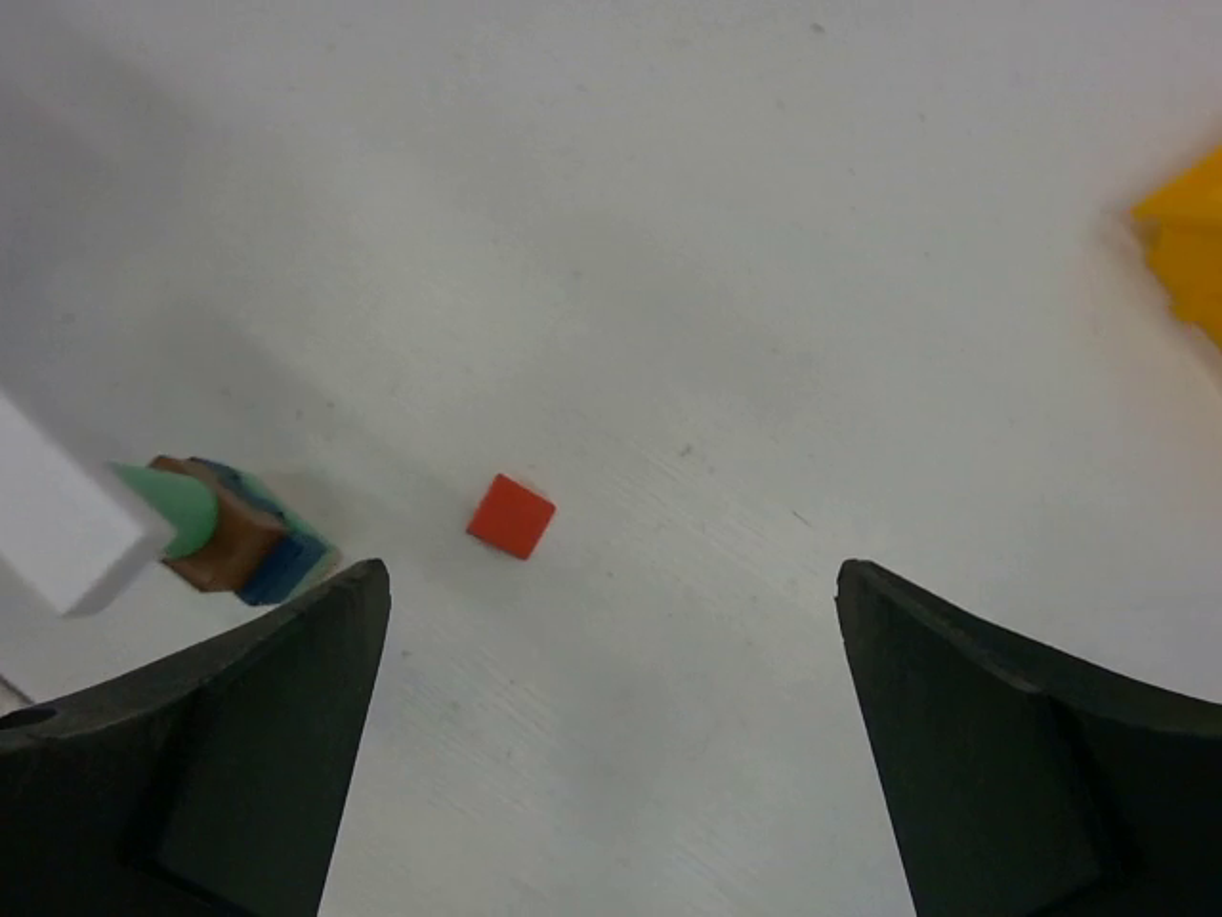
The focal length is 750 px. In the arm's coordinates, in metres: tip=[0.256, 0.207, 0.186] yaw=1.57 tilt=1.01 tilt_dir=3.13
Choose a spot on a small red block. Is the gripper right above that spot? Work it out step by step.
Small red block: pixel (510, 520)
Spot straight below the gripper: (616, 568)
Offset right in the image ≈ -0.047 m
Offset up in the image ≈ 0.021 m
Image right, in the arm's axes = (cos(yaw), sin(yaw)) = (cos(1.57), sin(1.57)) = (0.001, 1.000)
Image up, in the arm's axes = (-sin(yaw), cos(yaw)) = (-1.000, 0.001)
Move = offset right · image right + offset up · image up = -0.047 · (0.001, 1.000) + 0.021 · (-1.000, 0.001) = (-0.021, -0.047) m
Target = tip + move = (0.256, 0.207) + (-0.021, -0.047) = (0.235, 0.160) m
Length of the move = √((-0.021)² + (-0.047)²) = 0.051 m
Lined up (within 0.02 m)? 0.051 ≥ 0.02, so no
